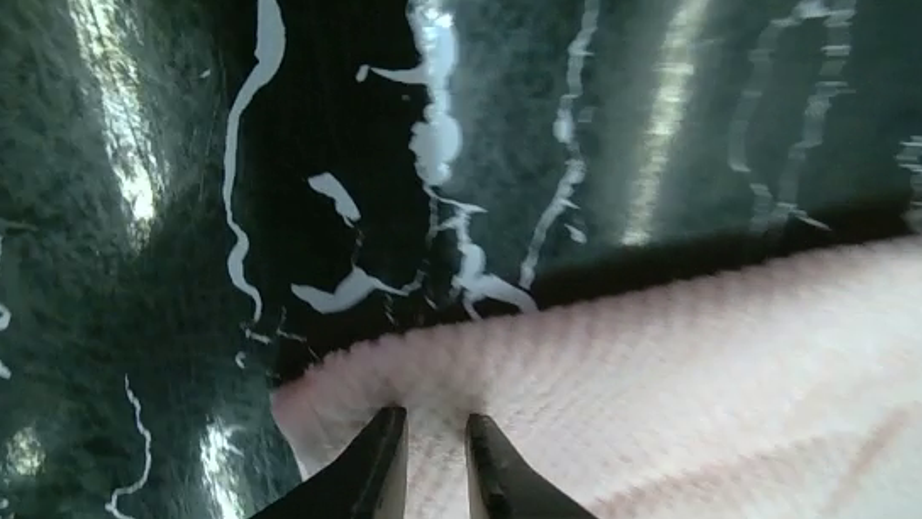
The lateral correction needed for the towel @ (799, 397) is to the right.
Counting only the direction the gripper points, the towel is ahead of the jaw tips by 0.019 metres.
